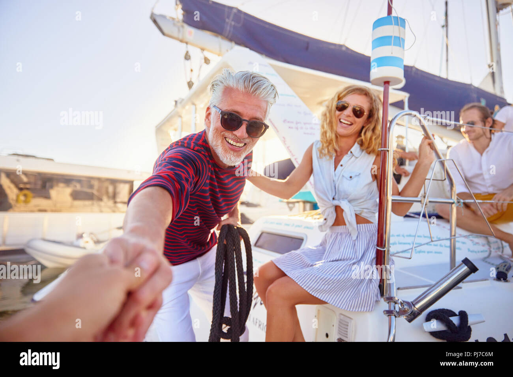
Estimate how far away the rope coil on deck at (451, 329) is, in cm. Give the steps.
Edges: (425, 320), (468, 320)
Actual span ≈ 23.2 cm
Span in the image = 468 - 425 = 43 px
Focal length ≈ 300 px
Distance = focal length * actual span / span in the image = 300 * 23.2 / 43 = 161.9 cm
